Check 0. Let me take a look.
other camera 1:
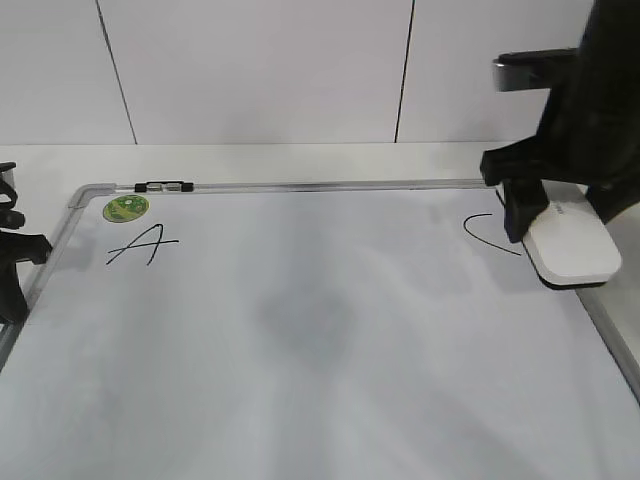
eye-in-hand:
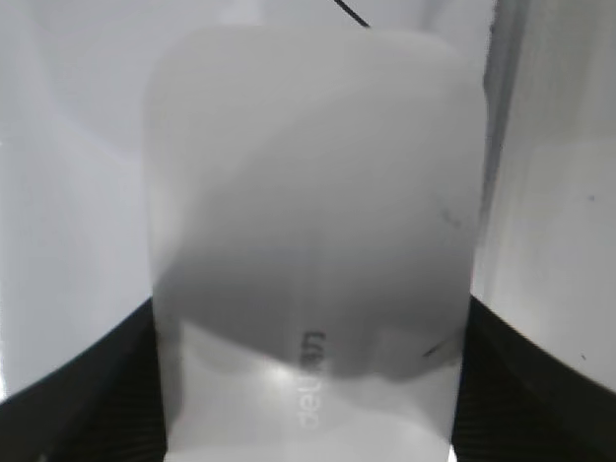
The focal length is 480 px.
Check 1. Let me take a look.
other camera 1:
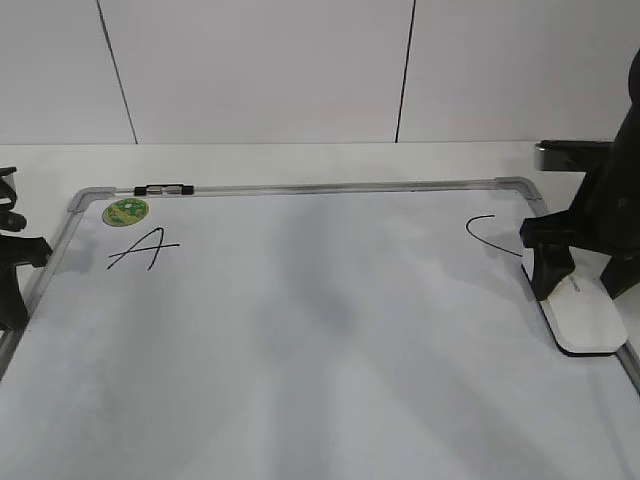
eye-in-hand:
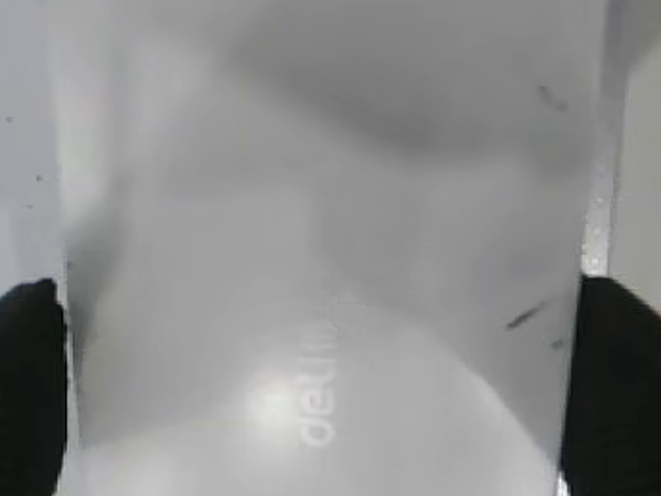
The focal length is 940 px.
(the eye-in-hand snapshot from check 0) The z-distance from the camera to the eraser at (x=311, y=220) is 8.6 cm.
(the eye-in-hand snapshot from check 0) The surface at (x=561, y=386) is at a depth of 7.5 cm.
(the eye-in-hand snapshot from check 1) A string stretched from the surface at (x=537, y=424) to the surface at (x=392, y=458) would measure 1.8 cm.
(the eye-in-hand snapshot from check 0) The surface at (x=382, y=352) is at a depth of 9.2 cm.
